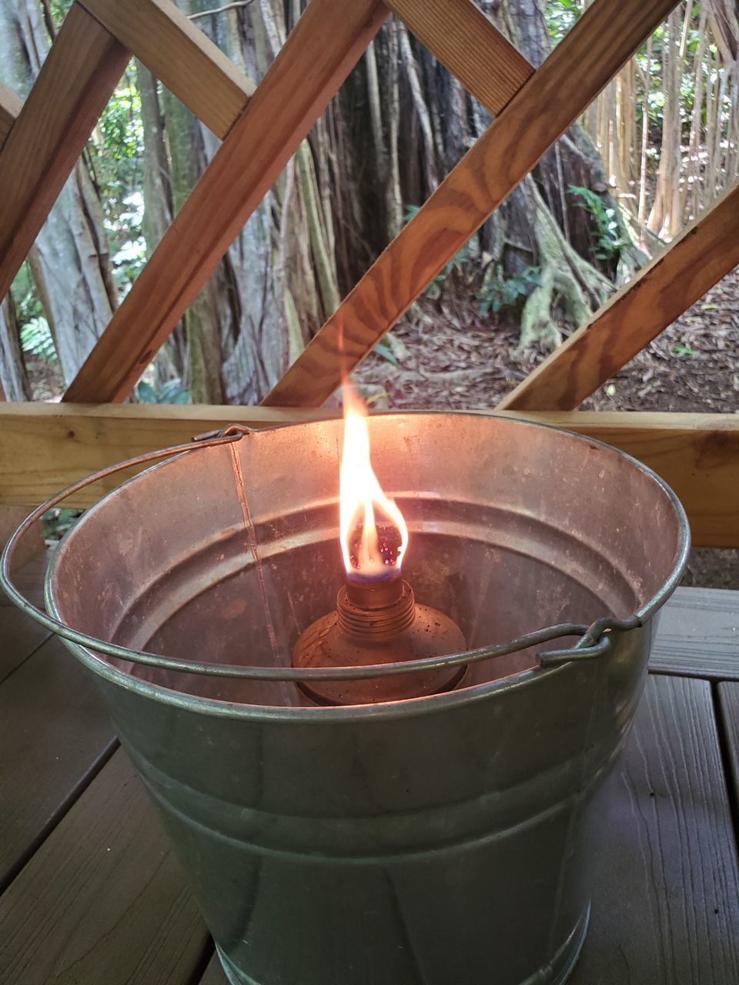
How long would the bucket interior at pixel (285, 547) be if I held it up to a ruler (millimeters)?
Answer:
330 millimeters
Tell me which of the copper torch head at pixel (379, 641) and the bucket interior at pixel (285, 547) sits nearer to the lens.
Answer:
the copper torch head
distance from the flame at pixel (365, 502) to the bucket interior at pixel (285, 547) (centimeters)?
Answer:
11 centimeters
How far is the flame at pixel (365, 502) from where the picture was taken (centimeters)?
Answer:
52 centimeters
